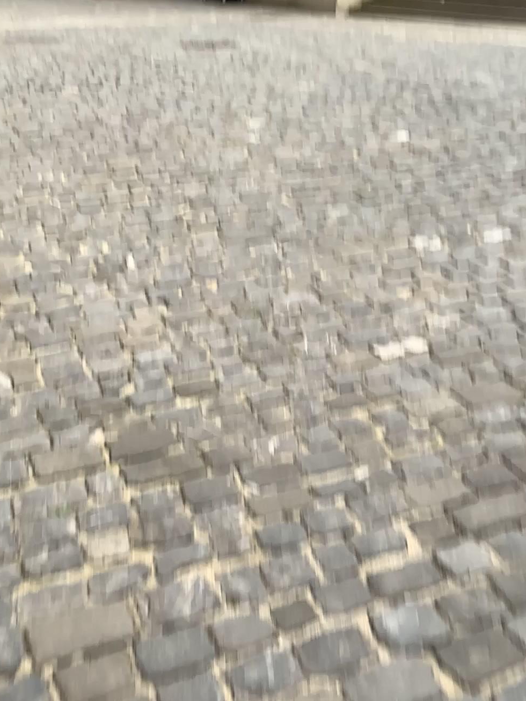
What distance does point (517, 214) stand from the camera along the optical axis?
14.6 ft

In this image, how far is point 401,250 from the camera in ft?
13.0

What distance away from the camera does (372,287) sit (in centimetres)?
357

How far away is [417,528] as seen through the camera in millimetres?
2128

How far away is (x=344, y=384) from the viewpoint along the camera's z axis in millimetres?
2820

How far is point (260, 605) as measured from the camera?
1891 mm

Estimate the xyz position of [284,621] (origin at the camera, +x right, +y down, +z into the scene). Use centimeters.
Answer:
(5, 59, 185)

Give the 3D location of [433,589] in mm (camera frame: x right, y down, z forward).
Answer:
(386, 542, 1932)

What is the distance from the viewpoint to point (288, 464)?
2385 millimetres

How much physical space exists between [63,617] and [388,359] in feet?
4.99

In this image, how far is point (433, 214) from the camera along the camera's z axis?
447cm

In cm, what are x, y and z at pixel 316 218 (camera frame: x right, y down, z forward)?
(27, -67, 441)

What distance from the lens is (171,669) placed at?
1.73m
